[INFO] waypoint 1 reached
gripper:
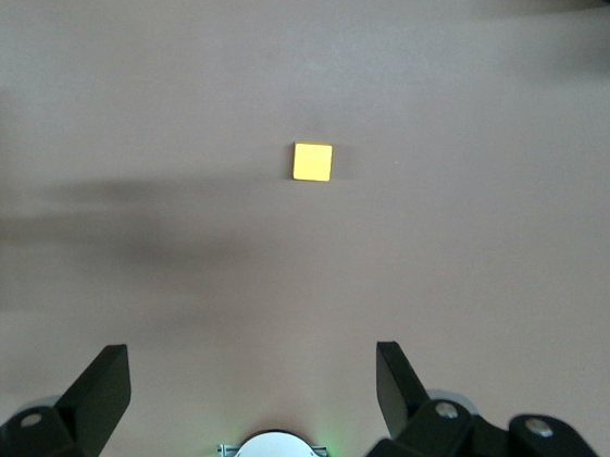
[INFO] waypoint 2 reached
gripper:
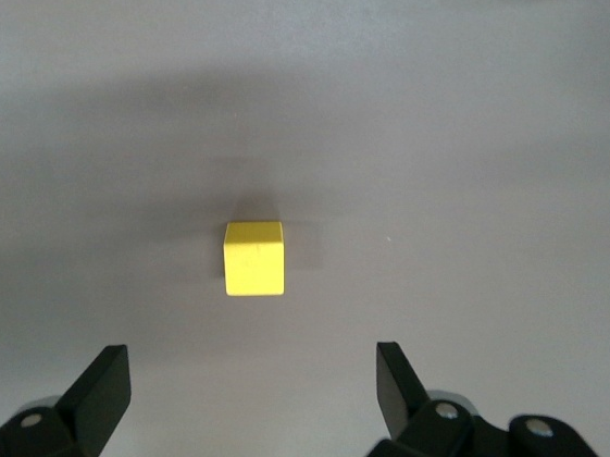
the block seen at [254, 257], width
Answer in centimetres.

5.0 cm

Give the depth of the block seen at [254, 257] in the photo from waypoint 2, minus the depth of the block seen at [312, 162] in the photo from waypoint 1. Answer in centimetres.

-23.1 cm

